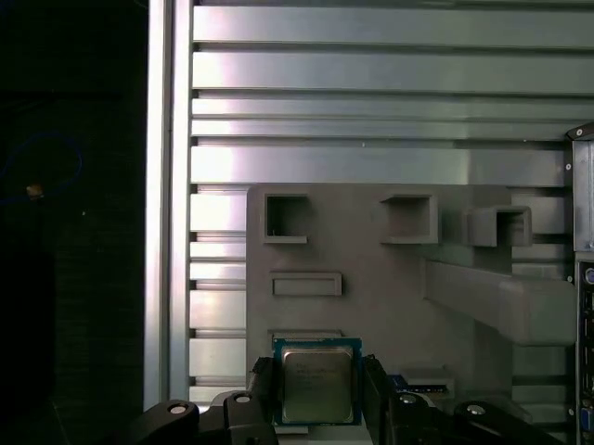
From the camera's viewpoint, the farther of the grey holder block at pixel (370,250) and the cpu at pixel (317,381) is the grey holder block.
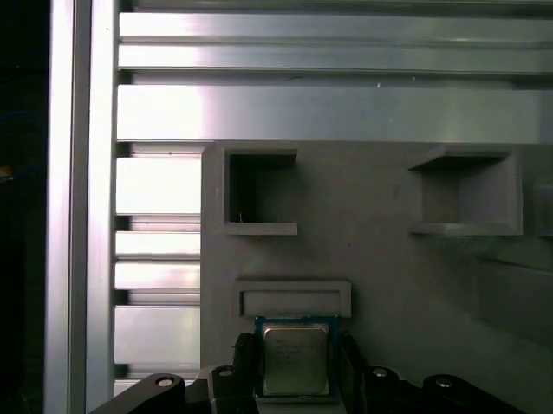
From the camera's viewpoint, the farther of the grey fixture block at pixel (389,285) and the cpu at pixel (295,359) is the grey fixture block.
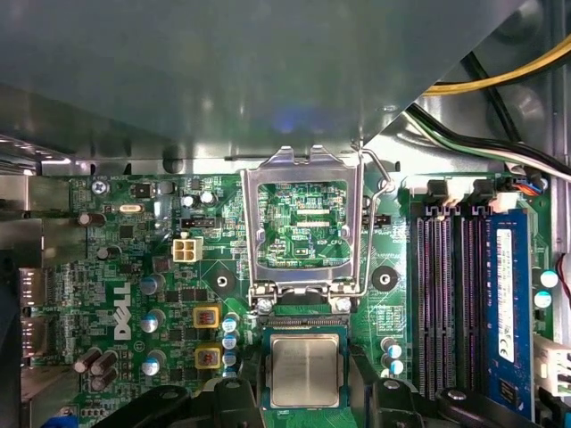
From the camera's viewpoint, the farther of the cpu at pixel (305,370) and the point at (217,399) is the cpu at pixel (305,370).
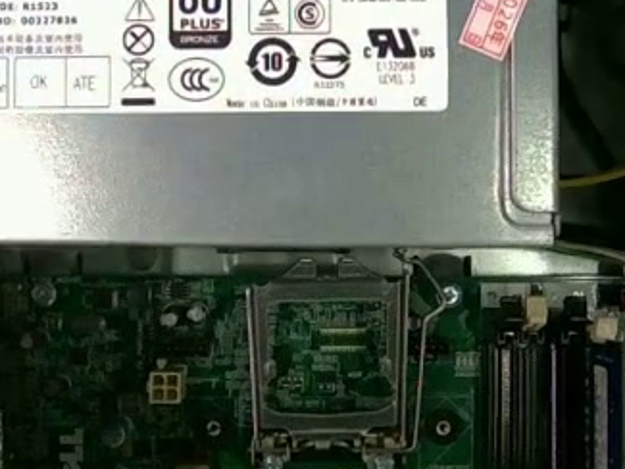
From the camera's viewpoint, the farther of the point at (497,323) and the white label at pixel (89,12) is the point at (497,323).
